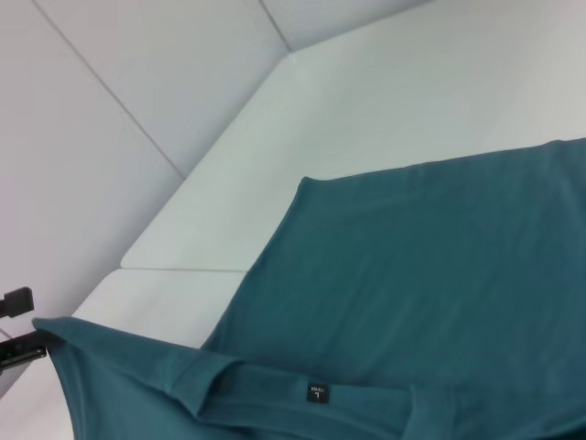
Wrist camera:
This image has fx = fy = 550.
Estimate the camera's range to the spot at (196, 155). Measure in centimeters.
Roughly 103.3 centimeters
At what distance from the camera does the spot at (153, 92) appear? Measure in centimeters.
Roughly 96.9 centimeters
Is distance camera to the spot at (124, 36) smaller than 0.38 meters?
No
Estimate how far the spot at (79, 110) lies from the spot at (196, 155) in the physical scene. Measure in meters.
Roughly 0.225 meters
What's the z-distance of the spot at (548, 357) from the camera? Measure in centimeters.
Roughly 37.3 centimeters
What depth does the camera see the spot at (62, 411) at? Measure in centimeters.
Roughly 66.2 centimeters
